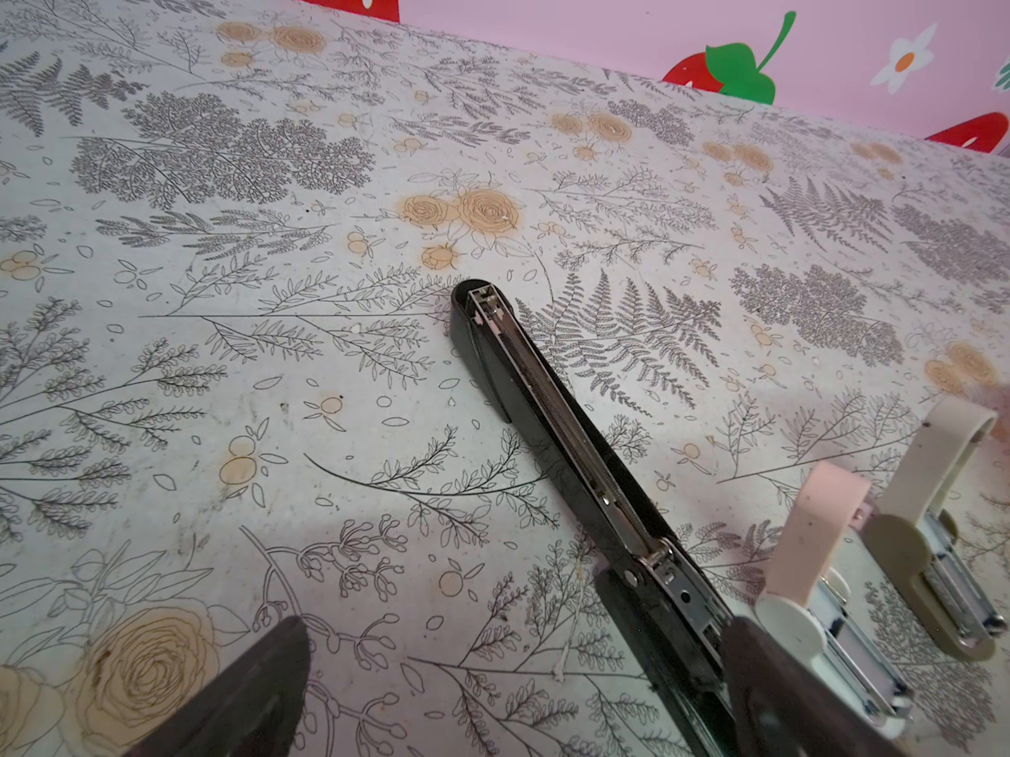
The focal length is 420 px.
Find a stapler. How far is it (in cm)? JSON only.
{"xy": [909, 534], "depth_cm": 19.7}
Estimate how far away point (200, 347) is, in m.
0.19
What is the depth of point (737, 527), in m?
0.20
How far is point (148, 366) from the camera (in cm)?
18.2
